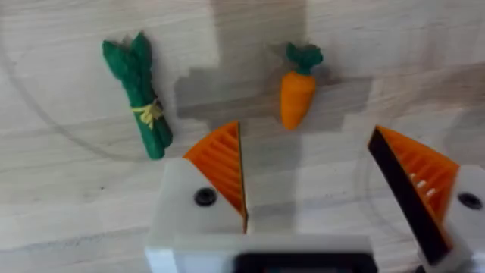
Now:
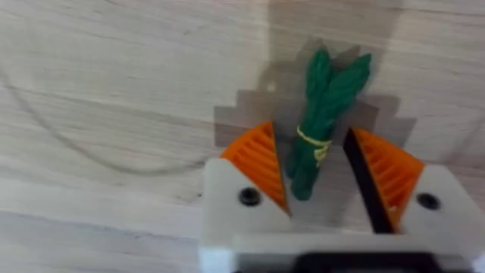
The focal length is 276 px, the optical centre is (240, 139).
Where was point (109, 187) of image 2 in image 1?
[17, 213]
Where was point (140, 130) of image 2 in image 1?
[16, 158]
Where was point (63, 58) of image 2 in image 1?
out of view
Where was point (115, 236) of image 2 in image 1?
[45, 254]
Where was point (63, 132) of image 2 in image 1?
out of view
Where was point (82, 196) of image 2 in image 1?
[0, 227]
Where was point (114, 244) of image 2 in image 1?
[48, 261]
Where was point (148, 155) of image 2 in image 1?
[32, 176]
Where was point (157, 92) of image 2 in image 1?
[12, 124]
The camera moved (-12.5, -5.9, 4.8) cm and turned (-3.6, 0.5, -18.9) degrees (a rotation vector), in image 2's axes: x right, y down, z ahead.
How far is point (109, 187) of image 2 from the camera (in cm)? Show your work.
In image 1: (17, 213)
Lens distortion: small
With the camera's turn undone = (17, 213) rotated by (3.6, -0.5, 18.9) degrees = (5, 119)
Disparity in x = 5 - 109 = -104 px
Pixels from centre = 5 - 240 = -235 px
Depth = (focal length · move right - pixels from centre · move ahead) / disparity = (276 · (-12.5) - (-235) · 4.8) / (-104) = (-3450 - (-1128)) / (-104) = -2322 / (-104) = 22.3 cm
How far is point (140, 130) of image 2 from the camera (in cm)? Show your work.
In image 1: (16, 158)
Lens distortion: small
With the camera's turn undone = (16, 158) rotated by (3.6, -0.5, 18.9) degrees = (20, 66)
Disparity in x = 20 - 140 = -120 px
Pixels from centre = 20 - 240 = -220 px
Depth = (focal length · move right - pixels from centre · move ahead) / disparity = (276 · (-12.5) - (-220) · 4.8) / (-120) = (-3450 - (-1056)) / (-120) = -2394 / (-120) = 19.9 cm
